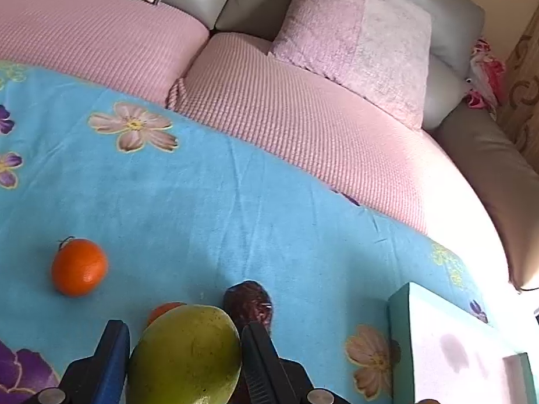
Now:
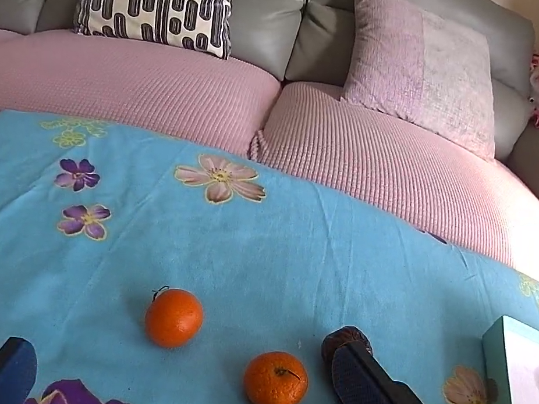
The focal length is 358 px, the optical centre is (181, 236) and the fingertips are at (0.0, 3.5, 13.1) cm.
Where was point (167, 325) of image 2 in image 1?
[72, 275]
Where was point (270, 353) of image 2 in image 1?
[172, 303]
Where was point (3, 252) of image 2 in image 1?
out of view
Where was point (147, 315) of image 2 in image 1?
[54, 265]
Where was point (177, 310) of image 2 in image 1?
[82, 260]
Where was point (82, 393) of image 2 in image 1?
out of view
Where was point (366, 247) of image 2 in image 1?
[275, 203]
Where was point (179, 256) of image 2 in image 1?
[87, 204]
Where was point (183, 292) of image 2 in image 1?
[88, 242]
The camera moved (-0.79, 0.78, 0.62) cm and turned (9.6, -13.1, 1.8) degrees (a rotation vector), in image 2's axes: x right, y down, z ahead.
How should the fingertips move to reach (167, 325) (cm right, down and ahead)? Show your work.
Match in image 1: (72, 275)
Lens distortion: too large to triangulate
Depth ≈ 19.6 cm
Right of the camera = (x - centre x) · depth / focal length = (167 - 181) · 19.6 / 358 = -0.8 cm
Down from the camera = (y - centre y) · depth / focal length = (325 - 236) · 19.6 / 358 = 4.9 cm
Offset = (right, down, depth) - fingertips = (-0.8, 4.9, 19.6) - (0.0, 3.5, 13.1) = (-0.8, 1.4, 6.5) cm
Between the fingers? no
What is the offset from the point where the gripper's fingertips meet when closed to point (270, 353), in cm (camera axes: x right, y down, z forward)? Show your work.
Match in image 1: (172, 303)
Lens distortion: too large to triangulate
Depth ≈ 19.4 cm
Right of the camera ≈ 5.1 cm
Down from the camera ≈ 6.7 cm
Offset = (right, down, depth) - fingertips = (5.1, 6.7, 19.4) - (0.0, 3.5, 13.1) = (5.1, 3.2, 6.3) cm
Between the fingers? no
